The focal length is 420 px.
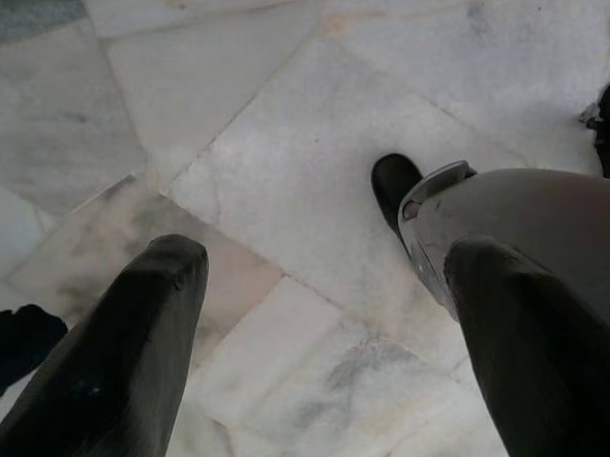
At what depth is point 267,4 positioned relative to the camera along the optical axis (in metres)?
0.58

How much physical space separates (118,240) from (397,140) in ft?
1.53

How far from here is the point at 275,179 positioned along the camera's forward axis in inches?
24.47

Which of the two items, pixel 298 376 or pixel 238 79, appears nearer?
pixel 238 79

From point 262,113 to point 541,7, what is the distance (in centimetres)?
39.3

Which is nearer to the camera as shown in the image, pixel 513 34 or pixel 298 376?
pixel 513 34

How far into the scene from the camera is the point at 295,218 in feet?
2.06

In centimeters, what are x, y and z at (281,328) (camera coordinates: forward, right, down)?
(66.6, -3.6, 16.0)

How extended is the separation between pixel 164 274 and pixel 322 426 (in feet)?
2.30

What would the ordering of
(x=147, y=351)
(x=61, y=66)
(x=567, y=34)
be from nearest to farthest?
(x=147, y=351)
(x=567, y=34)
(x=61, y=66)

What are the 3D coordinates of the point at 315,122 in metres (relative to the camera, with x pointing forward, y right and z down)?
(0.600, 0.016, -0.152)

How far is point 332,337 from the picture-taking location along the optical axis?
2.161ft

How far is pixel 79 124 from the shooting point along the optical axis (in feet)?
2.12

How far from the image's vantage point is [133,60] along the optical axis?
612mm

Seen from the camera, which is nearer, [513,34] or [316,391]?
[513,34]

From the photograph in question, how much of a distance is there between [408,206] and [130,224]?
47.2cm

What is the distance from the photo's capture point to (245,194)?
631mm

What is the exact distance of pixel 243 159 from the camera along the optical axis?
62.1 centimetres

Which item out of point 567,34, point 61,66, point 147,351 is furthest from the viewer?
point 61,66

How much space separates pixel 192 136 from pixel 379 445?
58.0cm

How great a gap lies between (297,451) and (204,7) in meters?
0.72

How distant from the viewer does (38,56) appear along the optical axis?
2.076ft

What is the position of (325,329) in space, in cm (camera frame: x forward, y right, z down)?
(65.7, 3.2, 15.9)
